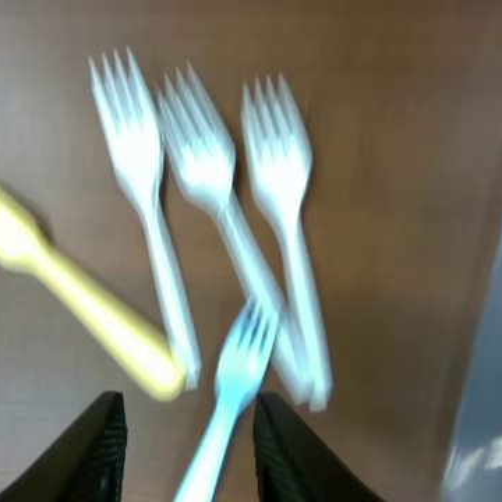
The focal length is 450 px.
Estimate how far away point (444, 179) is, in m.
0.231
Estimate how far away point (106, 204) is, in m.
0.244
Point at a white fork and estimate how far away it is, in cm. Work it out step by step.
Position in the image: (127, 112)
Endpoints: (116, 73), (199, 369)
Size in pixels = √((199 - 116)² + (369 - 73)²) = 307 px
Physical size ≈ 16.5 cm
Distance = focal length · physical size / size in pixels = 450 · 16.5 / 307 = 24.2 cm
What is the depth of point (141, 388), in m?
0.258
